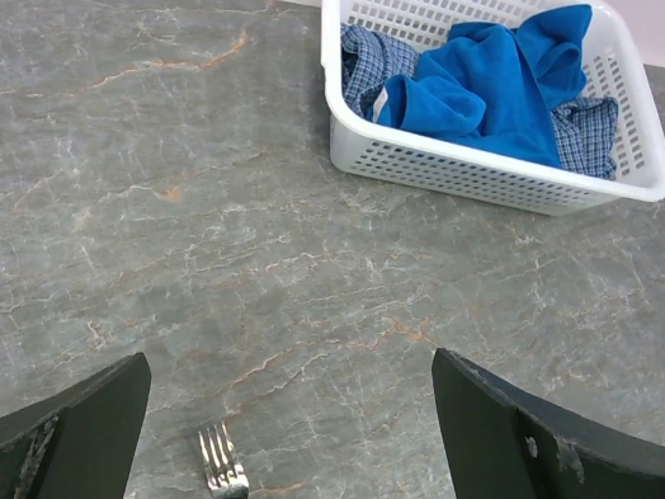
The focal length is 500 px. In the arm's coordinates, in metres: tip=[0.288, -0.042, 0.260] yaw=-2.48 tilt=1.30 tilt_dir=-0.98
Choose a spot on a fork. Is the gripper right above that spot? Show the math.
Fork: at (227, 480)
Where the gripper would land: (211, 457)
Gap right in the image ~ 0.013 m
Gap up in the image ~ -0.016 m
Image right, in the arm's axes = (cos(yaw), sin(yaw)) = (cos(-2.48), sin(-2.48)) = (-0.789, -0.614)
Image up, in the arm's axes = (-sin(yaw), cos(yaw)) = (0.614, -0.789)
Move = gap right * image right + gap up * image up = 0.013 * (-0.789, -0.614) + (-0.016) * (0.614, -0.789) = (-0.020, 0.005) m
New position = tip + move = (0.288, -0.042) + (-0.020, 0.005) = (0.268, -0.037) m
Distance to move = sqrt((-0.020)**2 + 0.005**2) = 0.021 m
Lined up (within 0.02 m)? 0.021 >= 0.02, so no
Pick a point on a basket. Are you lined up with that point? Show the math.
Basket: at (366, 147)
Where the gripper would land: (211, 457)
Gap right in the image ~ 0.110 m
Gap up in the image ~ 0.250 m
Image right, in the arm's axes = (cos(yaw), sin(yaw)) = (cos(-2.48), sin(-2.48)) = (-0.789, -0.614)
Image up, in the arm's axes = (-sin(yaw), cos(yaw)) = (0.614, -0.789)
Move = gap right * image right + gap up * image up = 0.110 * (-0.789, -0.614) + 0.250 * (0.614, -0.789) = (0.067, -0.265) m
New position = tip + move = (0.288, -0.042) + (0.067, -0.265) = (0.355, -0.307) m
Distance to move = sqrt(0.067**2 + (-0.265)**2) = 0.273 m
Lined up (within 0.02 m)? 0.273 >= 0.02, so no
